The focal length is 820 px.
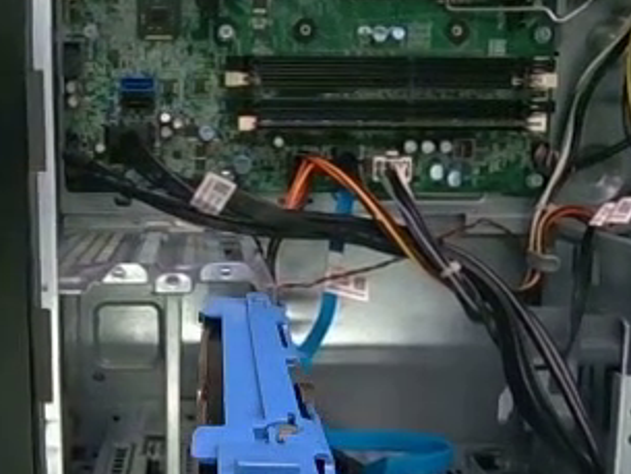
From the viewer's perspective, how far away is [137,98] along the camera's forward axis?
1.287 feet

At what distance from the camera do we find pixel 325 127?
407 millimetres

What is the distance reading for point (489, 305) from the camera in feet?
1.23

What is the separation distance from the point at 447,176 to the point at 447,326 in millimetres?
86

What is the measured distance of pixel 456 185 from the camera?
42.1cm

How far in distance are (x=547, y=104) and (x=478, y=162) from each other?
42 mm

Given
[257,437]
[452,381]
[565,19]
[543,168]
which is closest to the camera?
[257,437]

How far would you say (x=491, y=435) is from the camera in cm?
46.9

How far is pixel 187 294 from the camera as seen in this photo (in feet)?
0.91

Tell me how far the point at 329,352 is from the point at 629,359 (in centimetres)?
15.4

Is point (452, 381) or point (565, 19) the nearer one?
point (565, 19)

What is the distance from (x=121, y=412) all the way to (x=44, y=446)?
0.558 ft

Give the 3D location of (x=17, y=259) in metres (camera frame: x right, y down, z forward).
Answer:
(-0.094, 0.007, 0.249)

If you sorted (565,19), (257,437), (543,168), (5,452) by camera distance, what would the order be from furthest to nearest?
(543,168) → (565,19) → (5,452) → (257,437)

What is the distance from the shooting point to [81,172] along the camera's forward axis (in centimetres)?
36.8

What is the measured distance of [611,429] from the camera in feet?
1.00

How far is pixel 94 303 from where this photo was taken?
1.394ft

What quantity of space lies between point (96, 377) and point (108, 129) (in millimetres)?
134

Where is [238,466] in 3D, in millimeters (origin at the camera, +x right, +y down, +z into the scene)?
(-13, 39, 139)

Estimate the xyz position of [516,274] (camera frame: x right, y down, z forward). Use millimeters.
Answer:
(104, 20, 449)

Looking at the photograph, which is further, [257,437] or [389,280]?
[389,280]

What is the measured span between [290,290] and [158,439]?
0.400ft

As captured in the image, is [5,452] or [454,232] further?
[454,232]
